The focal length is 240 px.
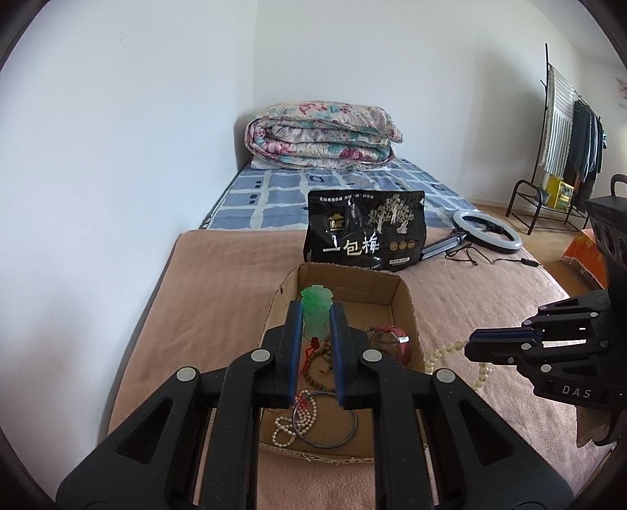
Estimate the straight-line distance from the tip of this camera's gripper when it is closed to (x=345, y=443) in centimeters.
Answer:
18.0

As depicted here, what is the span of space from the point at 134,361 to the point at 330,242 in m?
0.36

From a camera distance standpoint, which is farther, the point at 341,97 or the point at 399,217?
the point at 341,97

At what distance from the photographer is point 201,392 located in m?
0.06

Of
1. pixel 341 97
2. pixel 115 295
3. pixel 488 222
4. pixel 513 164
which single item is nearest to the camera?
pixel 115 295

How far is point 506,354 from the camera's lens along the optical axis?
0.11 meters

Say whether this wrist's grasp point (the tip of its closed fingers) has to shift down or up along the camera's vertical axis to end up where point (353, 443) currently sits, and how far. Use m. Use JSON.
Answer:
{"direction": "down", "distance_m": 0.169}

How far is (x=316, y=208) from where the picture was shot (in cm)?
38.3

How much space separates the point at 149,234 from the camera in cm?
36.4

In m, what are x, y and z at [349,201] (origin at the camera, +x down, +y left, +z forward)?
(-0.077, -0.060, 0.396)

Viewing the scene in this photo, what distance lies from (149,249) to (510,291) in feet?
2.40

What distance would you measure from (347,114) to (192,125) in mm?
689

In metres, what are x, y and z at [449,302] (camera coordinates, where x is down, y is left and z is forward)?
(0.098, -0.241, 0.372)

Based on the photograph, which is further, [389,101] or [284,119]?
[389,101]

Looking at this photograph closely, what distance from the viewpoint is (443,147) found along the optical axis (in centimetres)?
150.8

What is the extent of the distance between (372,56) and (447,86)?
0.59 meters

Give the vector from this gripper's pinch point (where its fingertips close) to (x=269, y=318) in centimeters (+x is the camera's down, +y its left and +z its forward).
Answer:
(4.8, 5.1, 13.8)

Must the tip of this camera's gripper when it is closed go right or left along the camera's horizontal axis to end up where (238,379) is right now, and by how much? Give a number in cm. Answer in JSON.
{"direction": "left", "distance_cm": 2.3}

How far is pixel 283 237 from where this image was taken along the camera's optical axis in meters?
0.52

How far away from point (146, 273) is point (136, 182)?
0.16 m

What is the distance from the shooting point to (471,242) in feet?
1.83

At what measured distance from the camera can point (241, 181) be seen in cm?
91.7

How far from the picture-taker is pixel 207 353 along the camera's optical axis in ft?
0.90

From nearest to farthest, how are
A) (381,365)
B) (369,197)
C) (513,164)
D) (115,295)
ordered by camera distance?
(381,365)
(115,295)
(369,197)
(513,164)

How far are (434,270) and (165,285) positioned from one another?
518 mm

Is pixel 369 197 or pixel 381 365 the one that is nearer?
pixel 381 365

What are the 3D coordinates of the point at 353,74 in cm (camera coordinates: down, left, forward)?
(-107.7, -24.7, 121.5)
